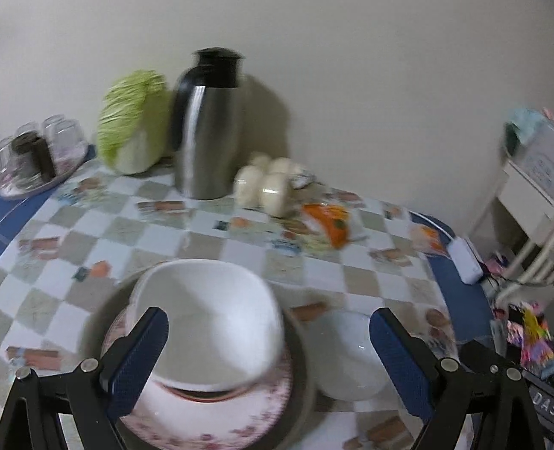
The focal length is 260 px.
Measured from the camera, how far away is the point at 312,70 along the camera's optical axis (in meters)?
0.464

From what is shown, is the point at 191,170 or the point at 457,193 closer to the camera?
the point at 191,170

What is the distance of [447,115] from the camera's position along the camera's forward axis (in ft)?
1.615

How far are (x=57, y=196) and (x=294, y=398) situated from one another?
539 millimetres

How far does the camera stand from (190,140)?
421 mm

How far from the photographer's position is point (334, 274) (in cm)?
41.6

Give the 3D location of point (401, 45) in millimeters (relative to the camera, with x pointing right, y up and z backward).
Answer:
(265, 380, -412)

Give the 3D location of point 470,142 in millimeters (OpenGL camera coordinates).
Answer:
(503, 220, -522)

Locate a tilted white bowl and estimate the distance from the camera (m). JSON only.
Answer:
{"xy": [212, 324], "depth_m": 0.227}

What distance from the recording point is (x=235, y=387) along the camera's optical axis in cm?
14.7

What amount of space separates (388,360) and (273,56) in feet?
1.752

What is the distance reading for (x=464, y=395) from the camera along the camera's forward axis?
0.050m

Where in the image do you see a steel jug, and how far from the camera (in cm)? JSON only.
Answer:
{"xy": [208, 132], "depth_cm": 41.7}

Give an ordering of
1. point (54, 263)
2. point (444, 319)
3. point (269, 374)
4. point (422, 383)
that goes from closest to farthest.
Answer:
1. point (422, 383)
2. point (269, 374)
3. point (54, 263)
4. point (444, 319)

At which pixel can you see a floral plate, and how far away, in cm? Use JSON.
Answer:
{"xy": [217, 422], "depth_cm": 18.5}

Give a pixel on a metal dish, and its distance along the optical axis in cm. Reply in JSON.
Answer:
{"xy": [303, 405], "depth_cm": 20.1}

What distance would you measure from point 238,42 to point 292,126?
218 mm

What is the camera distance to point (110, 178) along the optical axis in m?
0.468

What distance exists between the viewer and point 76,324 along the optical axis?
0.240 metres

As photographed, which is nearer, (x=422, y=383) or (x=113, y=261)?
(x=422, y=383)

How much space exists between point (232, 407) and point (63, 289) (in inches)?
10.86
